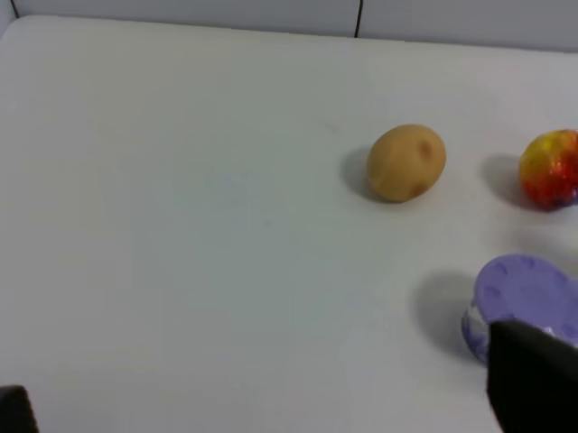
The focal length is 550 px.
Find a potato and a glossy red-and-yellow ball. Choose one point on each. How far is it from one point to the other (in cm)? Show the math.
Potato: at (406, 162), depth ≈ 43.7 cm
Glossy red-and-yellow ball: at (551, 168), depth ≈ 43.1 cm
Gap across the image ≈ 11.1 cm
Depth gap = 43.7 - 43.1 = 0.6 cm
Total distance = √(gap across the image² + depth gap²) = √(11.1² + 0.6²) = 11.1 cm
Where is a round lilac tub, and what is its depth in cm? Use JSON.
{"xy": [524, 292], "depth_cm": 33.1}
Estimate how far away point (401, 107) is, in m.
0.576
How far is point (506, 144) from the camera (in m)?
0.545
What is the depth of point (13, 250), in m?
0.420
